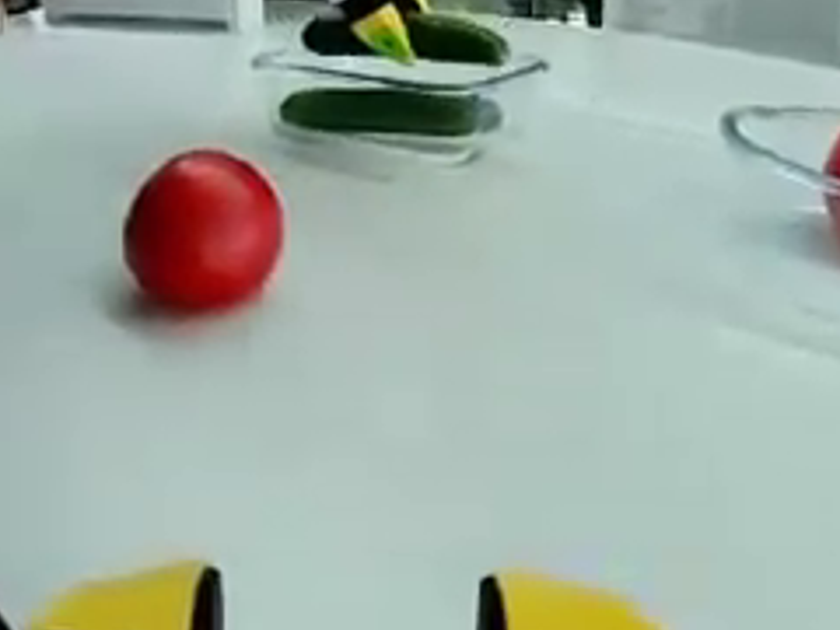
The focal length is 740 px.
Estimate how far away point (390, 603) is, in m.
0.169
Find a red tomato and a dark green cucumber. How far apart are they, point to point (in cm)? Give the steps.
Red tomato: at (204, 232), depth ≈ 29.6 cm
Dark green cucumber: at (313, 110), depth ≈ 53.7 cm
Difference across the image ≈ 9.0 cm
Depth difference = 53.7 - 29.6 = 24.1 cm
Distance = √(difference across the image² + depth difference²) = √(9.0² + 24.1²) = 25.7 cm
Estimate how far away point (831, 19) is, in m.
1.027
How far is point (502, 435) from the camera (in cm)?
23.3
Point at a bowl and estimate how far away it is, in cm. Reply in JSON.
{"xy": [789, 138], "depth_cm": 38.3}
